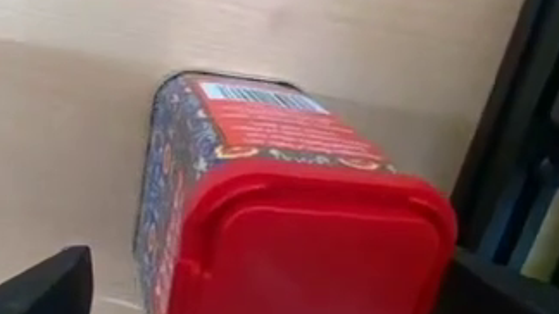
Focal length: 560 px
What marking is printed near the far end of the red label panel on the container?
There is a barcode with dark lines on a white background.

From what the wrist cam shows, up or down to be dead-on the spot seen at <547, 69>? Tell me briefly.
In the picture, up.

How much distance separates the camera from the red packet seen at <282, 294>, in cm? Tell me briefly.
About 9.2 cm from the camera.

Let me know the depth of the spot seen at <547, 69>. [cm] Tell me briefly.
I'd say 15.5 cm.

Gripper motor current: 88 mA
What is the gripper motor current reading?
The gripper motor current is 88 mA.

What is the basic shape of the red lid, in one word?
Rectangular

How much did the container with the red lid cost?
I can't tell the price of the container from the photo.

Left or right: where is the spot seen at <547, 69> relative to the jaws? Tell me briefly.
I'm going with right.

